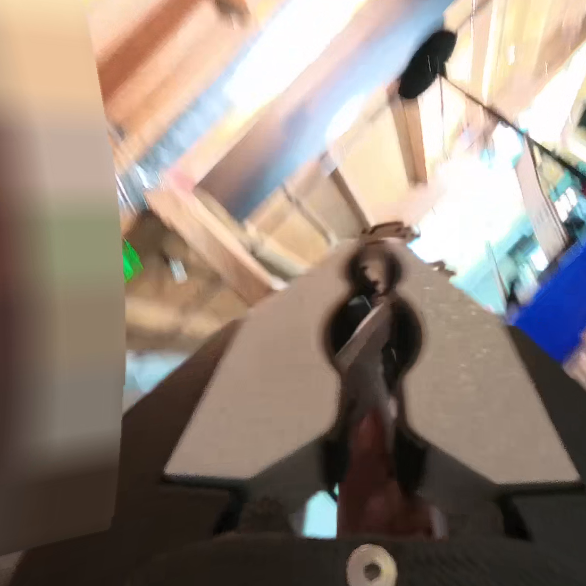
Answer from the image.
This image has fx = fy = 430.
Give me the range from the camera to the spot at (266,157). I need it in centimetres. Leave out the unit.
285.4
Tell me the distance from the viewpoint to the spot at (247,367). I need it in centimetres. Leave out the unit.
8.6
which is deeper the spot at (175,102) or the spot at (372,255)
spot at (175,102)
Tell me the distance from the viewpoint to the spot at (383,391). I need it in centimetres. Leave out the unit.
21.8
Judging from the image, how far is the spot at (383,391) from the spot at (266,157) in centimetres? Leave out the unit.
280.5
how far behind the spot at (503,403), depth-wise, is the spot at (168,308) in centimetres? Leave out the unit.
493.0
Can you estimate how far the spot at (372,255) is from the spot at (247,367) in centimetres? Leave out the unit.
5.4
